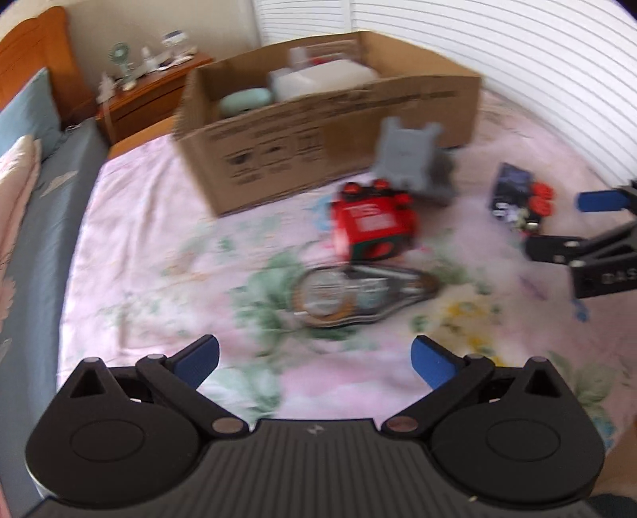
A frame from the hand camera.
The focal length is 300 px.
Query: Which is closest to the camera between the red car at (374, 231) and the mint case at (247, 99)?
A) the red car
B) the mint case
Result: A
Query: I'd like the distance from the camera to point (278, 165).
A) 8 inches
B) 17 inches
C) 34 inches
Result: A
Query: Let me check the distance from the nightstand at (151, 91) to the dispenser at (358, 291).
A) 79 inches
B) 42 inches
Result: B
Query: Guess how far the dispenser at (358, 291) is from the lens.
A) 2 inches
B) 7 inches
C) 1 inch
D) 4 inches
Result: B
